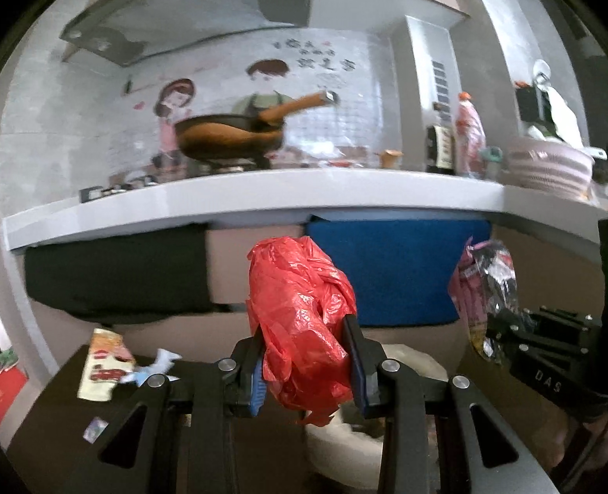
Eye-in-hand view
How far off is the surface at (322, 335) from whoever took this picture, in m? From the viewpoint of this photo, the surface at (322, 335) is 0.086 m away.
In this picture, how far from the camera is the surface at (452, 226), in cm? The surface at (452, 226) is at a depth of 36.7 cm.
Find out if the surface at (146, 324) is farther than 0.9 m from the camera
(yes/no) no
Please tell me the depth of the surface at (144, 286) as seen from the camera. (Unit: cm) The surface at (144, 286) is at a depth of 35.0 cm.
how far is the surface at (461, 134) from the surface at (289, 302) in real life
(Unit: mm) The distance separating the surface at (289, 302) and the surface at (461, 134) is roughly 713 mm.
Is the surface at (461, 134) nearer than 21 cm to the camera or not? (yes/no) no
